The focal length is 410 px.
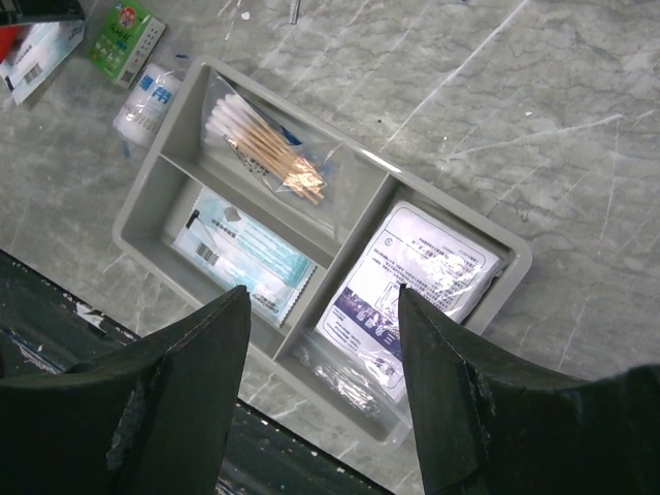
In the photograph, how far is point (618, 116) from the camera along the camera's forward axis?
0.720 ft

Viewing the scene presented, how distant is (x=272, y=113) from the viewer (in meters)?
0.26

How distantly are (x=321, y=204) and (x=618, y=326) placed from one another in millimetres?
184

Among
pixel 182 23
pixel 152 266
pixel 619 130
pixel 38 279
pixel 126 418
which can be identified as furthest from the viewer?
pixel 38 279

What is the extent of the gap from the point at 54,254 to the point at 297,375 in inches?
9.92

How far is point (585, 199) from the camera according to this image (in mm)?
226

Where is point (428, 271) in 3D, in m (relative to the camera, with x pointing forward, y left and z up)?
(0.219, -0.049, -0.014)

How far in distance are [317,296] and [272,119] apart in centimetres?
11.5

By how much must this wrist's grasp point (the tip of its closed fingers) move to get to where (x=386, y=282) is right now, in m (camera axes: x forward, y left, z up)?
(0.081, -0.033, -0.002)

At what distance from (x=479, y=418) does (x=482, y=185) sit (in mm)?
200

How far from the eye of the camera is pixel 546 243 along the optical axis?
0.23m

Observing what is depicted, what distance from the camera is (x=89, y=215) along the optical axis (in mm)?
332

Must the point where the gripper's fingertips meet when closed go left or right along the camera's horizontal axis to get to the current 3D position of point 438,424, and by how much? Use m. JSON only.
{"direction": "right", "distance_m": 0.027}

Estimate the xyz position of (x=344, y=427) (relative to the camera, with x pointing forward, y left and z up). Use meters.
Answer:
(0.236, -0.004, -0.107)

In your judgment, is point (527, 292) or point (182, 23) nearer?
point (527, 292)

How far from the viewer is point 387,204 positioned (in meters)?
0.24

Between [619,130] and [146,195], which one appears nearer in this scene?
[619,130]

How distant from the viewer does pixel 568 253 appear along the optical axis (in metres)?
0.23

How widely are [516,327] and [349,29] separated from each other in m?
0.21

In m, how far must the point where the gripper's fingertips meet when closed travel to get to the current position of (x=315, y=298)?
0.09

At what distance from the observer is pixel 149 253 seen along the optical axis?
0.28m

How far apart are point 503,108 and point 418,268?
108mm

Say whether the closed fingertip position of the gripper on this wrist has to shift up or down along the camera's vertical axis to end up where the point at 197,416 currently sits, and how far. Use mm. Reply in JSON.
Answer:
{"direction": "down", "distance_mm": 21}

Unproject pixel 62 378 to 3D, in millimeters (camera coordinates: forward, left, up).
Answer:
(64, 44, -22)

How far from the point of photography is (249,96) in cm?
25.6

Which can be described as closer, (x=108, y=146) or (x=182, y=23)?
(x=182, y=23)

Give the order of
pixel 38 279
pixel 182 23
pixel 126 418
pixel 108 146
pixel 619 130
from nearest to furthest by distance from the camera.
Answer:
1. pixel 126 418
2. pixel 619 130
3. pixel 182 23
4. pixel 108 146
5. pixel 38 279
